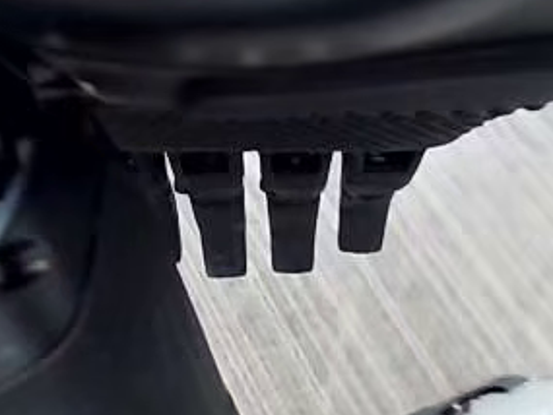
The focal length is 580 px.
Looking through the camera, the point at (99, 142) is about 6.0 cm away.
Relative to the camera, the point at (412, 117) sits at a depth of 6.4 cm.
A string stretched from the point at (412, 307) to the point at (99, 142) would measure 53.5 cm.
